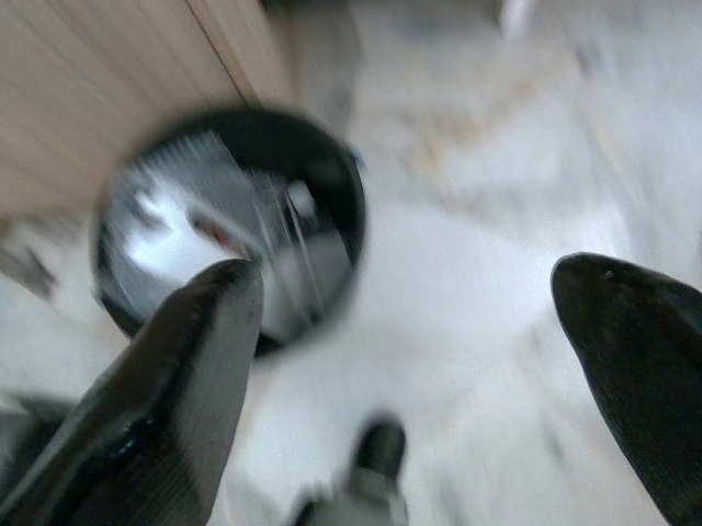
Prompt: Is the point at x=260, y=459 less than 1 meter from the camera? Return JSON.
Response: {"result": true}

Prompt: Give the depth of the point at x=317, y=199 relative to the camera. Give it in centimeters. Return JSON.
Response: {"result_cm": 61.3}

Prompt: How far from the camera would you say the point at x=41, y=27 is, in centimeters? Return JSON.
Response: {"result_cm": 38.9}

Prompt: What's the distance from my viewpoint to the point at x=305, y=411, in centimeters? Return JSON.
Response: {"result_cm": 66.5}

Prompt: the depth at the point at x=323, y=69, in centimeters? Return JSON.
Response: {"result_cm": 82.7}

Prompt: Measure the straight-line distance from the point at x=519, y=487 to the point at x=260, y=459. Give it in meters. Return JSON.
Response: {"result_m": 0.370}

